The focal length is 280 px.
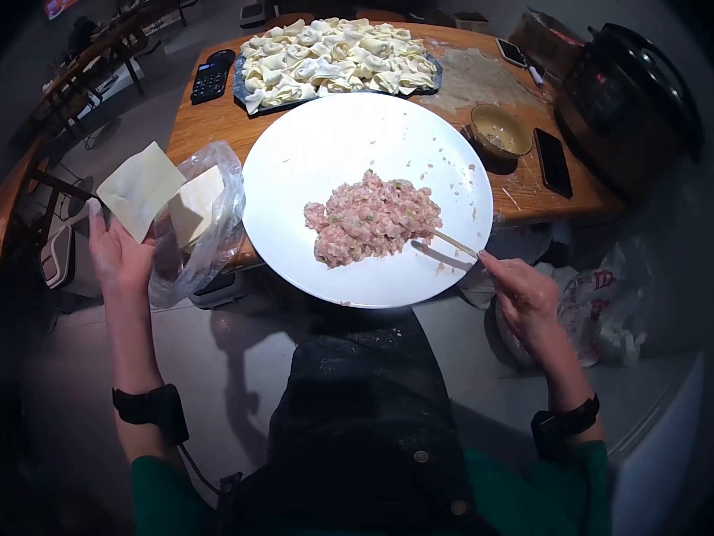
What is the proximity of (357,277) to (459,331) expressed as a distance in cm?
88.2

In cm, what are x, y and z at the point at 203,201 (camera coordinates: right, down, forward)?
(-20.6, -9.2, 32.3)

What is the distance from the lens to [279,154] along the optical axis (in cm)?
36.7

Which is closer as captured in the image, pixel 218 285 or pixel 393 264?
pixel 393 264

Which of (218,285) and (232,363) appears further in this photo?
(232,363)

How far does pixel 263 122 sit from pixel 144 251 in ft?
1.001

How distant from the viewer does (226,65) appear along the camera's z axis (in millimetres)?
425

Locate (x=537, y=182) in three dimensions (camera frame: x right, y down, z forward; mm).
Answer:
(333, -161, 411)

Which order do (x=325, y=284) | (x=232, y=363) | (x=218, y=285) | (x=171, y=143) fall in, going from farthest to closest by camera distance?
(x=232, y=363)
(x=218, y=285)
(x=171, y=143)
(x=325, y=284)

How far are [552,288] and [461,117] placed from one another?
0.369 metres

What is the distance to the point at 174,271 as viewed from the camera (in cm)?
32.8

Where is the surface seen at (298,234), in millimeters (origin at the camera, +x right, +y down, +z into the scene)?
(-72, -42, 337)

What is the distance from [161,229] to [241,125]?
0.737ft

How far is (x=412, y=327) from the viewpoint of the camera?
18.14 inches

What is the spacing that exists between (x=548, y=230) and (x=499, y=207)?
528mm

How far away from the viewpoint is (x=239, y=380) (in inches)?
37.47

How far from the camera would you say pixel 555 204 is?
401 mm

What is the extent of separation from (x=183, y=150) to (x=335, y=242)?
33.6cm

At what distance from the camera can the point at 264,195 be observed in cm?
34.2

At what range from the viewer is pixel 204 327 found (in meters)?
0.988

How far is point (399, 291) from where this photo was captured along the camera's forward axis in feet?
1.024

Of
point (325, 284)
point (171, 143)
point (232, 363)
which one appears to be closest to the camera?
point (325, 284)
